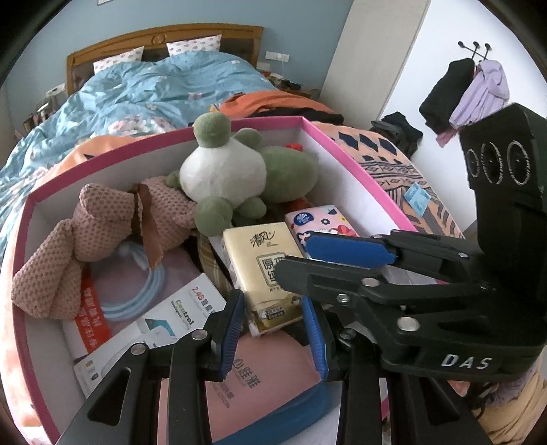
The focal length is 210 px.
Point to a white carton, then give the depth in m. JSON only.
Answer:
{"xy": [171, 318], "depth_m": 0.120}

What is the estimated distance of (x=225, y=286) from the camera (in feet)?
0.539

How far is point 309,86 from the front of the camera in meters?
1.837

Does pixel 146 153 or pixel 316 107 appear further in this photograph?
pixel 316 107

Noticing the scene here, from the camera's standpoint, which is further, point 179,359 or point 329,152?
point 329,152

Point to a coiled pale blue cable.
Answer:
(137, 291)

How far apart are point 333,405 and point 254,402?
6.3 cm

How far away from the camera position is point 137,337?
109 millimetres

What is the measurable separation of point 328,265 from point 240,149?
111 mm

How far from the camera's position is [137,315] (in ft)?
0.431

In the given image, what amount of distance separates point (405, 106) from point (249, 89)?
1.268 metres

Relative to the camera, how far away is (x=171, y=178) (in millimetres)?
155

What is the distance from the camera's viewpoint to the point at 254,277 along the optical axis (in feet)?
0.431

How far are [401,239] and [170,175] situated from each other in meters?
0.183

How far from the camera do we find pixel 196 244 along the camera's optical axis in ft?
0.637

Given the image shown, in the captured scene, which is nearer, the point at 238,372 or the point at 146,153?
the point at 238,372

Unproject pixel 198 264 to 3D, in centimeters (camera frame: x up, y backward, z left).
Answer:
(-2.1, -18.7, 7.1)

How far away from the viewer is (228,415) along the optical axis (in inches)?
3.22

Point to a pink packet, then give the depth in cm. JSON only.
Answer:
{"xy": [260, 373], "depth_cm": 10.6}

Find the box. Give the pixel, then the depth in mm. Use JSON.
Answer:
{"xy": [342, 178], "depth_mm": 195}

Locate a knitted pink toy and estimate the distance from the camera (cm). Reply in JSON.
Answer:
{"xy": [103, 219], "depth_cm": 11.0}

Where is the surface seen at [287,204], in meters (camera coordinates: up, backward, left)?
(0.036, -0.203, -0.012)
